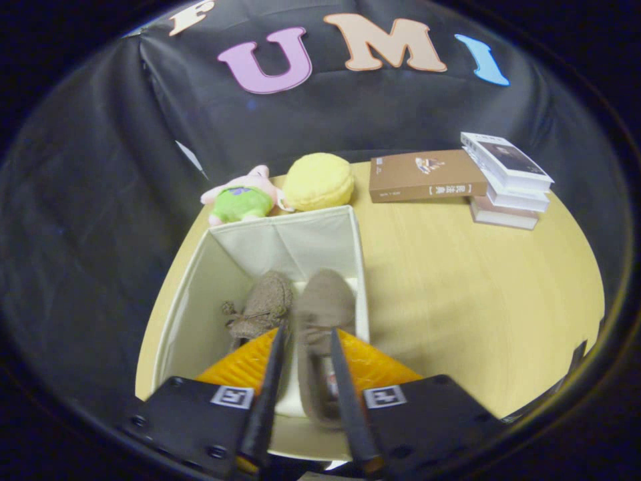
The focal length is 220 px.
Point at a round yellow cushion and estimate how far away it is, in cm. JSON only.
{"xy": [319, 178], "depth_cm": 42.5}
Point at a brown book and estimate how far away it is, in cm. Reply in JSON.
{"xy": [435, 174], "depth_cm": 40.9}
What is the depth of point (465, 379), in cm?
20.3
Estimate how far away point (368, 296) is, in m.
0.346
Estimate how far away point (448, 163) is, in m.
0.418
